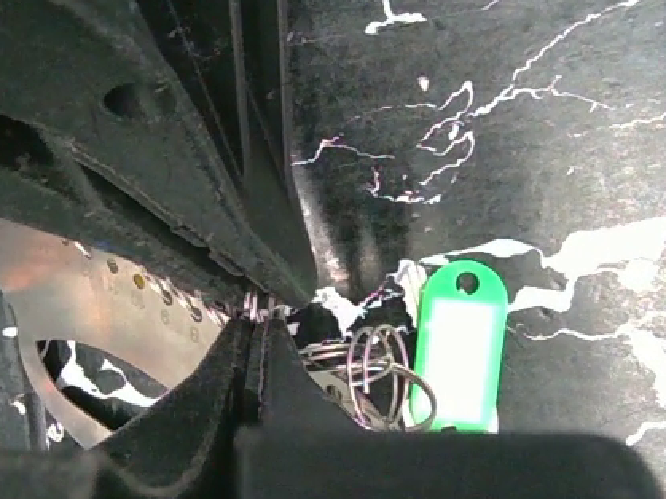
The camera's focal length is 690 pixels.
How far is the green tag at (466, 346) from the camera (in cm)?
17.5
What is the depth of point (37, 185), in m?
0.099
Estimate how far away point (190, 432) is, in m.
0.085
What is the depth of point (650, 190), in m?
0.171
